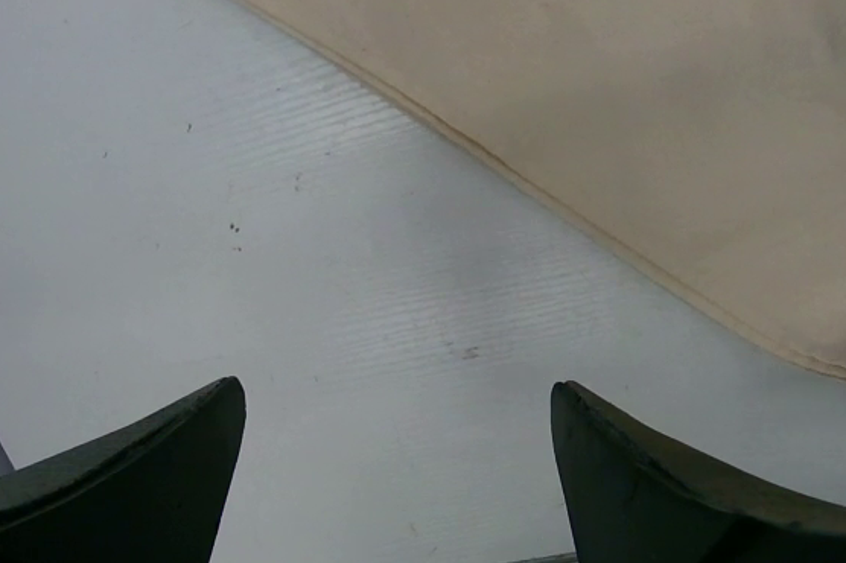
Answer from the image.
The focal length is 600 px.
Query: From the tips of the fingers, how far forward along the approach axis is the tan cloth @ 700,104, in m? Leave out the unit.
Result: 0.160
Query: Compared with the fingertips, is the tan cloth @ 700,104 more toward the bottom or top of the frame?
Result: top
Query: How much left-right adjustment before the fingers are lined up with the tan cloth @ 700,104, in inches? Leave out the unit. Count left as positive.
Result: -5.0
